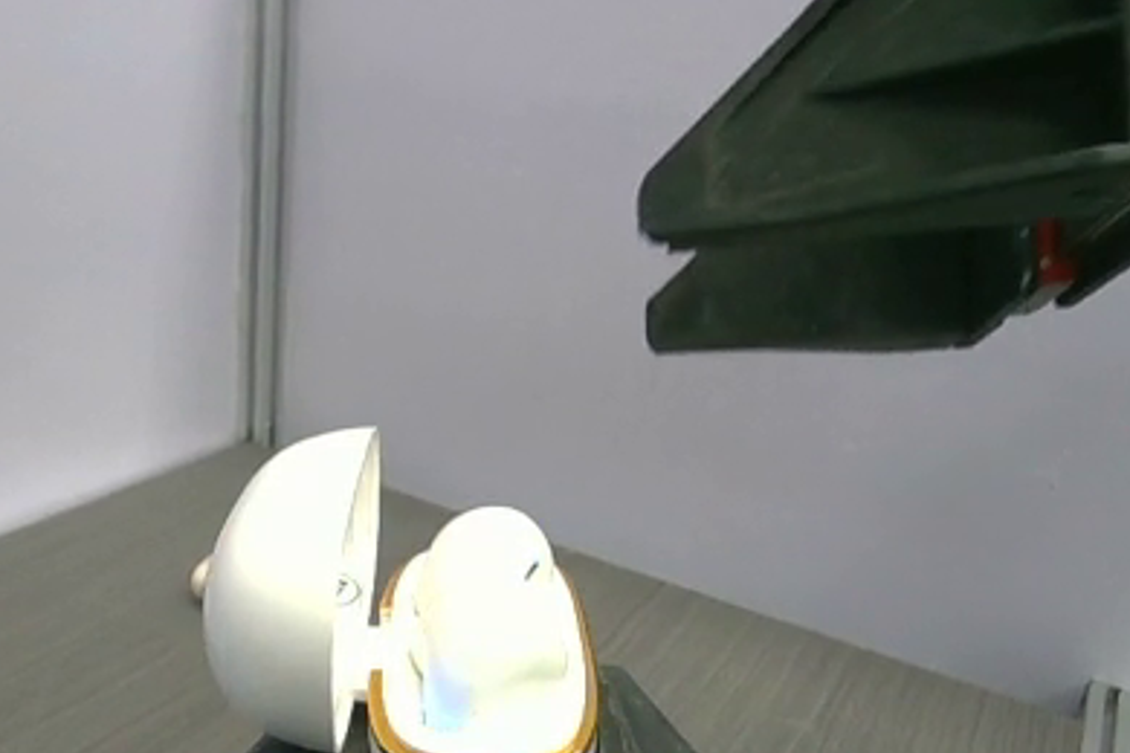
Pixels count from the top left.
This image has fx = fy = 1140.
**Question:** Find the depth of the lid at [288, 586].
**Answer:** 10.1 centimeters

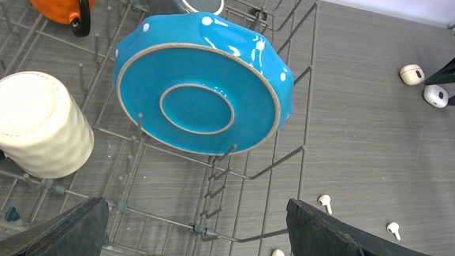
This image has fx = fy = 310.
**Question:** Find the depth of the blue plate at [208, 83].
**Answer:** 28.8 centimeters

